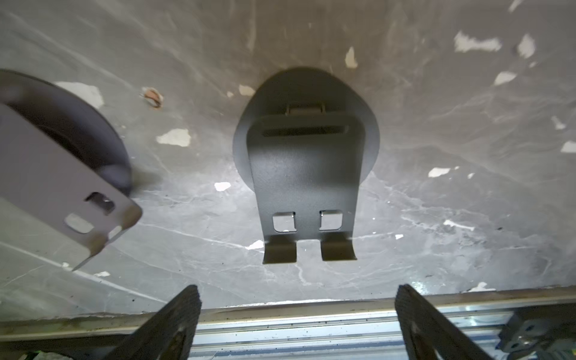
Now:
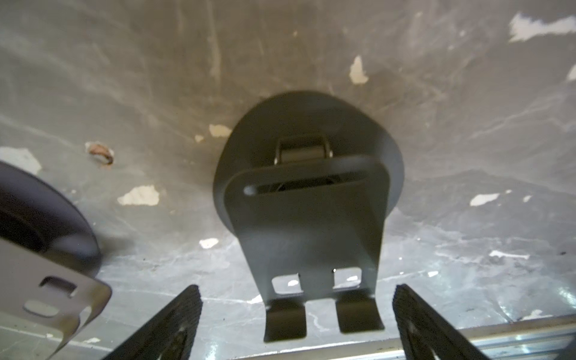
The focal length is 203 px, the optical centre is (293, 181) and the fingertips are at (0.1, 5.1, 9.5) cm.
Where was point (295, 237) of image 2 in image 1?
[295, 177]
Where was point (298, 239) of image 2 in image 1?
[297, 179]
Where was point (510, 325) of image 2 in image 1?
[461, 295]
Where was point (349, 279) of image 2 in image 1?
[333, 222]
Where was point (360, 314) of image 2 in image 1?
[338, 249]
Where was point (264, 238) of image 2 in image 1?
[271, 176]
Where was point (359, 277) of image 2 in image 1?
[340, 221]
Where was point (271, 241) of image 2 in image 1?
[276, 178]
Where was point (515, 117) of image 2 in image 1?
[459, 107]
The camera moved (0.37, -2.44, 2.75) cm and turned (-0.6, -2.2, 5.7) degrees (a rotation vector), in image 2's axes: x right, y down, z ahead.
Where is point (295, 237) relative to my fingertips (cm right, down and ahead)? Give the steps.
Same point in image 1: (295, 177)
Lens distortion: small
Corrected for the turn = (295, 177) rotated by (0.6, 2.2, -5.7) degrees = (302, 174)
Shift in y = 174 - 237 = -63 px
Pixels from centre = 174 - 181 = -7 px
Depth = (focal length * move down - pixels from centre * move ahead) / shift = (203 * (-2.44) - (-7) * 2.75) / (-63) = (-495.32 - (-19.25)) / (-63) = -476.07 / (-63) = 7.6 cm
Right of the camera ~ 0.1 cm
Down from the camera ~ 1.9 cm
Offset = (right, down, depth) - fingertips = (0.1, 1.9, 7.6) - (0.1, 5.1, 9.5) = (0.0, -3.2, -1.9) cm
Between the fingers? no
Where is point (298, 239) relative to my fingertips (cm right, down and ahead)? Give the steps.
Same point in image 1: (297, 179)
Lens distortion: small
Corrected for the turn = (297, 179) rotated by (0.6, 2.2, -5.7) degrees = (304, 176)
Shift in y = 176 - 239 = -63 px
Pixels from centre = 176 - 181 = -5 px
Depth = (focal length * move down - pixels from centre * move ahead) / shift = (203 * (-2.44) - (-5) * 2.75) / (-63) = (-495.32 - (-13.75)) / (-63) = -481.57 / (-63) = 7.6 cm
Right of the camera ~ 0.2 cm
Down from the camera ~ 2.0 cm
Offset = (right, down, depth) - fingertips = (0.2, 2.0, 7.6) - (0.1, 5.1, 9.5) = (0.1, -3.1, -1.9) cm
Between the fingers? no
